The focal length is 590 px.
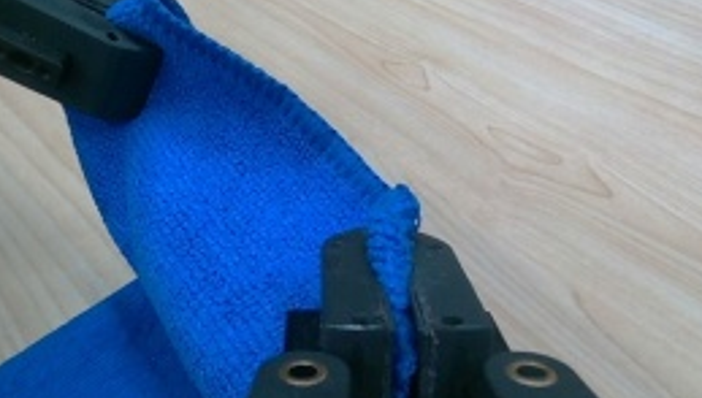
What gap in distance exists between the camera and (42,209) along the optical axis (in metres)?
0.254

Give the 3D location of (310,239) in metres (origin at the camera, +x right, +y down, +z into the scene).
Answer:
(-0.007, 0.007, 0.105)

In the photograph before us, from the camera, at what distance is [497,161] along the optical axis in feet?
0.849

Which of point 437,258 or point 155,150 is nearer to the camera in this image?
point 437,258

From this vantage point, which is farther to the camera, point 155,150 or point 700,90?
point 700,90

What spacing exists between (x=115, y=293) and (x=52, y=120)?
12.4cm

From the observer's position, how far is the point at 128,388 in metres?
0.192

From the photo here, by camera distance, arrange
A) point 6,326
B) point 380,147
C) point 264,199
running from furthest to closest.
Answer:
point 380,147 → point 6,326 → point 264,199

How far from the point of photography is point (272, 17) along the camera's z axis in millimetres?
343

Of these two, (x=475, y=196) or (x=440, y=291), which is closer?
(x=440, y=291)

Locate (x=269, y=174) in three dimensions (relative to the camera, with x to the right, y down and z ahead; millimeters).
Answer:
(-17, -5, 125)

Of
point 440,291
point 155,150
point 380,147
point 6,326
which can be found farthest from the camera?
point 380,147

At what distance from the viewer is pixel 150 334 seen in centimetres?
20.5

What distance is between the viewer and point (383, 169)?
0.852 ft

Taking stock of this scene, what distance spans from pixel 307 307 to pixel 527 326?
0.429 feet

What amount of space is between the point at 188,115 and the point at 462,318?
0.313 feet

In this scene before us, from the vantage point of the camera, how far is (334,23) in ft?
1.100

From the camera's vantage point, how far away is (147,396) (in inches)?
7.49

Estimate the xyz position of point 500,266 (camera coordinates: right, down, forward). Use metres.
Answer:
(0.056, 0.026, 0.223)

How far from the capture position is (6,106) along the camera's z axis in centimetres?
30.5

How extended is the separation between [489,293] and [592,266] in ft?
0.134

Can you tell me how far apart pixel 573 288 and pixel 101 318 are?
0.172m
